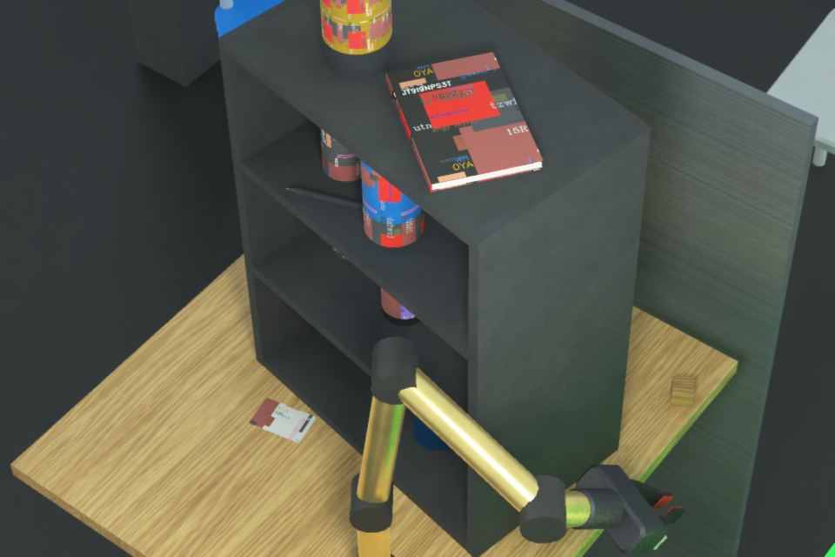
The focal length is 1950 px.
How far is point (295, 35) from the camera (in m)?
2.504
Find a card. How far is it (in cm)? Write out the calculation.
Position in the image: (283, 419)
Endpoints: (257, 410), (307, 429)
Span in the image = √((307 − 257)² + (429 − 410)²) = 53 px
Physical span ≈ 8.2 cm
Depth = focal length × physical span ÷ span in the image = 1950 × 8.2 ÷ 53 = 301.7 cm
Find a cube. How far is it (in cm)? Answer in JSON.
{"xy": [682, 392], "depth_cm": 288.3}
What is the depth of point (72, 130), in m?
4.647
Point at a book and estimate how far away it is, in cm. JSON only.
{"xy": [463, 122], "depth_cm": 237.1}
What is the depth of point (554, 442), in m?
2.691
